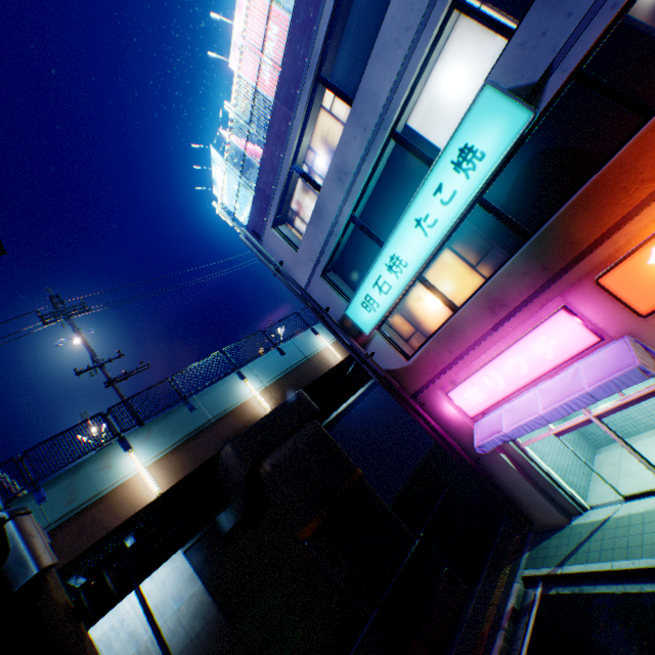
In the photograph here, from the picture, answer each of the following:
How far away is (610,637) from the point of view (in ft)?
22.6

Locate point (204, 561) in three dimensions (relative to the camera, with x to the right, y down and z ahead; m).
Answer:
(-7.29, 13.82, 19.36)

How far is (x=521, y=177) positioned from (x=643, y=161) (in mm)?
2230

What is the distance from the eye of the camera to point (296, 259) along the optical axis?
43.5 feet

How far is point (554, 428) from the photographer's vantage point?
9531 millimetres

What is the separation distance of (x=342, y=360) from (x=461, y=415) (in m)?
8.17

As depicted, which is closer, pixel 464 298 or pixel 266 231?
pixel 464 298

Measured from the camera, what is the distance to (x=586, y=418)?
8.79m

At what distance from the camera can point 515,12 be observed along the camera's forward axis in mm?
6797

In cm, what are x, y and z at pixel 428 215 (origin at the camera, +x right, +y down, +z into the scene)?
(274, -305, 891)

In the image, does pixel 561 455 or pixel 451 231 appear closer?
pixel 451 231

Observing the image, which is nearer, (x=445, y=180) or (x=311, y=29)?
(x=445, y=180)

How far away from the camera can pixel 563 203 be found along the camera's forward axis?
23.2 ft

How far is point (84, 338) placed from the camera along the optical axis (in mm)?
14305

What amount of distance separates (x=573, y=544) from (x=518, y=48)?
486 inches

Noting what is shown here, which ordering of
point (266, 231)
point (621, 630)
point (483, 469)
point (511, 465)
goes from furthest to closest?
point (266, 231) → point (483, 469) → point (511, 465) → point (621, 630)

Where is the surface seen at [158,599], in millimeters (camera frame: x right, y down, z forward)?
(-8348, 13392, 16141)

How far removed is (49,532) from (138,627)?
9.62m

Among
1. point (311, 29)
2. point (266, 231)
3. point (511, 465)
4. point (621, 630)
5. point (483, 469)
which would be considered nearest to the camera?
point (621, 630)

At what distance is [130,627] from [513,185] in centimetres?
2336

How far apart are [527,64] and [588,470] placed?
12.0 m

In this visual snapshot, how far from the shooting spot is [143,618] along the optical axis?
15578mm

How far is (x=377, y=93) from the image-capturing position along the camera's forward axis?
8.61m
